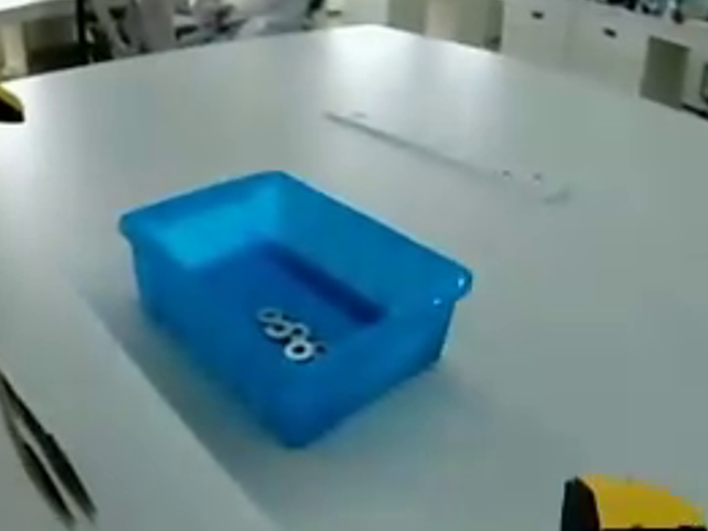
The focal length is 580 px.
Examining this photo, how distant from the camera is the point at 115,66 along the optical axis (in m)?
0.85

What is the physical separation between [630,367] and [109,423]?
29.1 centimetres

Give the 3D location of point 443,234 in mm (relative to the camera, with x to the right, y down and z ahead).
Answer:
(69, -23, 437)

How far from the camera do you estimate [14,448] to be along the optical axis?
0.728 ft

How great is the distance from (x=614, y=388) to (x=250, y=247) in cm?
24.9

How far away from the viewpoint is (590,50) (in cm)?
237.6

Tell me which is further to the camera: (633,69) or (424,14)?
(424,14)

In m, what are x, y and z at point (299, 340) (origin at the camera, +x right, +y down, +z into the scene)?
(-0.029, 0.041, 0.309)

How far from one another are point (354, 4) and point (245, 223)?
314.8 centimetres

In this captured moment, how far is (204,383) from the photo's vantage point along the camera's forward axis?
0.28 m

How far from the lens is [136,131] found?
22.87 inches

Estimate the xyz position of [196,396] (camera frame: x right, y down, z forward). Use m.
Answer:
(-0.076, 0.066, 0.271)

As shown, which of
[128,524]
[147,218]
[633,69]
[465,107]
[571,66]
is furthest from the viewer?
[571,66]

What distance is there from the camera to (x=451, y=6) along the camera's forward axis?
3.04 m

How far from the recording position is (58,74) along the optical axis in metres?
0.79

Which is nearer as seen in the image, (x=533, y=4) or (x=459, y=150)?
(x=459, y=150)

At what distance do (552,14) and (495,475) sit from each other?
2709 mm

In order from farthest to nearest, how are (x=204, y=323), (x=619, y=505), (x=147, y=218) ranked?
1. (x=147, y=218)
2. (x=204, y=323)
3. (x=619, y=505)

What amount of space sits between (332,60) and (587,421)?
2.568 ft

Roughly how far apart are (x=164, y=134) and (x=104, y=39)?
6.602 ft

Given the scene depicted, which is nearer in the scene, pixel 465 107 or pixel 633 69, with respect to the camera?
pixel 465 107

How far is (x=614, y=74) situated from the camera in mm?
2327

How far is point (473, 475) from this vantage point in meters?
0.25
